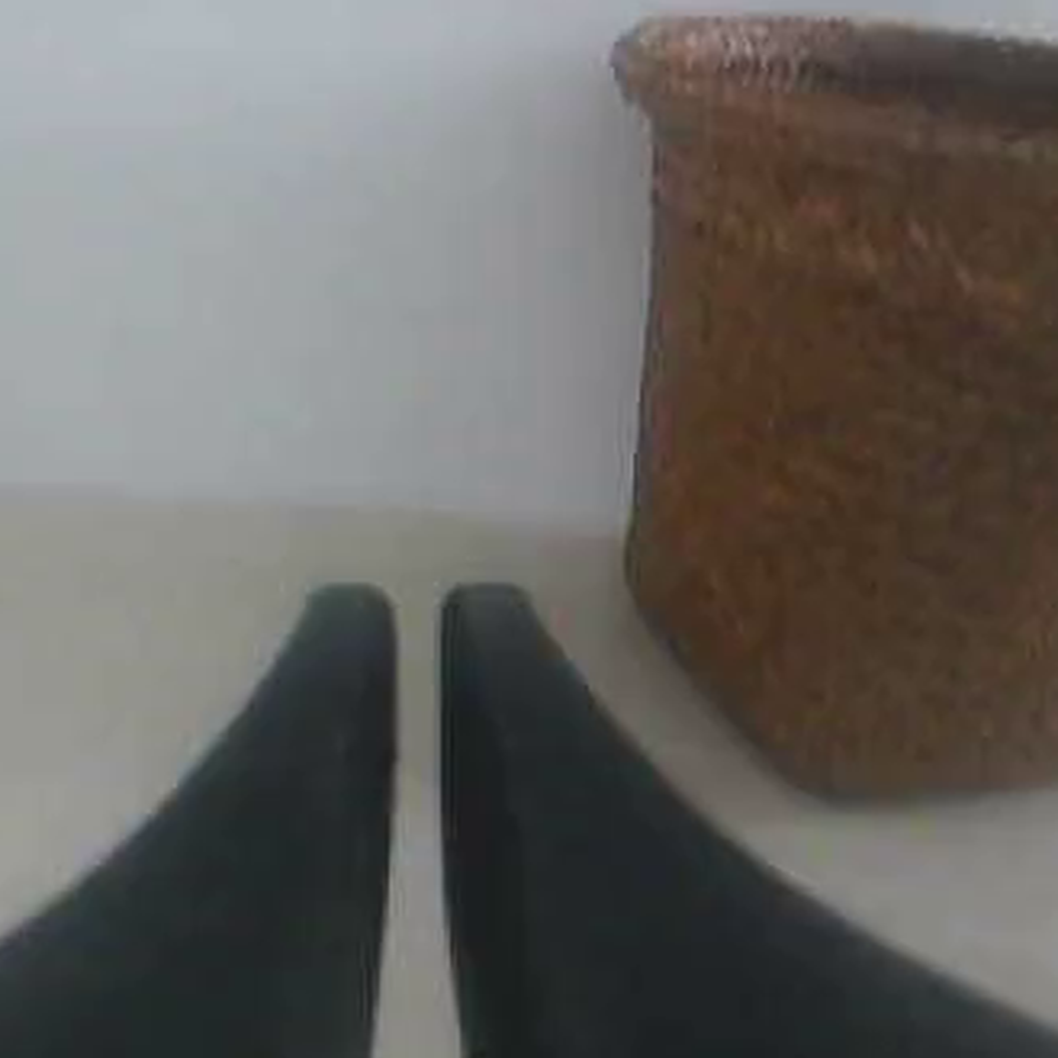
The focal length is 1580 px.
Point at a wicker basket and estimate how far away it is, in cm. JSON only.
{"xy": [982, 281], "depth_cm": 47.1}
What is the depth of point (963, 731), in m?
0.544
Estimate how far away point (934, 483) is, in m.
0.505
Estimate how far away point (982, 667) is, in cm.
53.3
